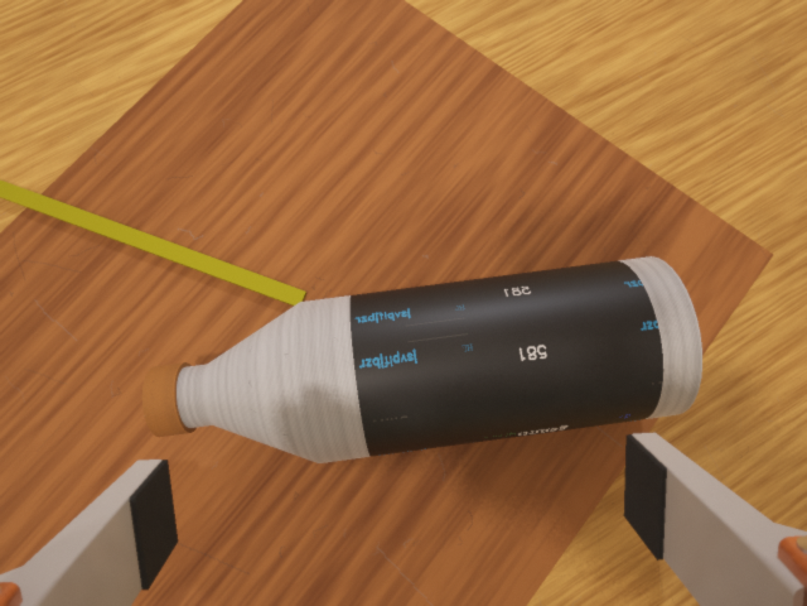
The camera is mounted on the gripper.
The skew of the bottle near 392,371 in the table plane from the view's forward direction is 85 deg.
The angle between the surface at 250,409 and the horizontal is 37 deg.
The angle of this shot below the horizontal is 76 deg.
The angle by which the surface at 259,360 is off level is 31 deg.
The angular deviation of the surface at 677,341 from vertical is 77 deg.
